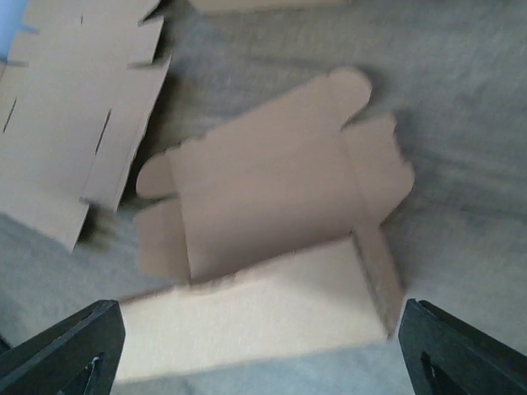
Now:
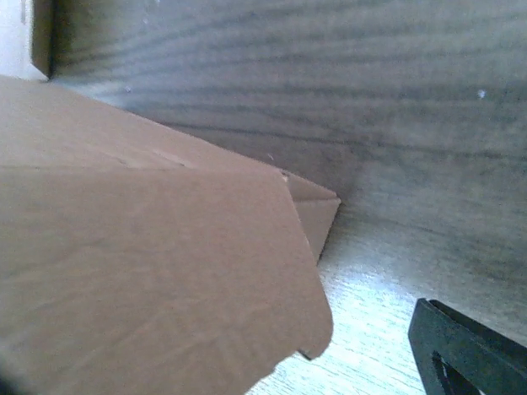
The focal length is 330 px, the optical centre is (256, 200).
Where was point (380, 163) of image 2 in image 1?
[375, 379]
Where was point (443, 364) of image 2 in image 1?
on the gripper
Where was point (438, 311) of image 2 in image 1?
on the gripper
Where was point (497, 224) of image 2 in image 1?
out of view
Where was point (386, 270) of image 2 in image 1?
out of view
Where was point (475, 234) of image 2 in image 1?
out of view
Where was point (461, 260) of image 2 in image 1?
out of view
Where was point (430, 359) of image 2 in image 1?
on the gripper
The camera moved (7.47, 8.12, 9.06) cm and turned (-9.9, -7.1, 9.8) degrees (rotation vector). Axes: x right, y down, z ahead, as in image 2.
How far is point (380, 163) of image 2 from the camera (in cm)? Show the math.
Same point in image 1: (375, 379)
Lens distortion: small
Corrected for the turn = (375, 379) rotated by (9.9, 7.1, -9.8) degrees = (437, 294)
Disparity in y = 294 - 163 = 131 px
Pixels from centre = 294 - 200 = 94 px
Depth = (focal length × move down - pixels from centre × move ahead) / disparity = (330 × 8.12 - 94 × 9.06) / 131 = (2679.6 - 851.64) / 131 = 1827.96 / 131 = 14.0 cm
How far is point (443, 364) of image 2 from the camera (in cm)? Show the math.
Same point in image 1: it moves with the camera, so can't triangulate
Depth by eye ≈ 8.1 cm
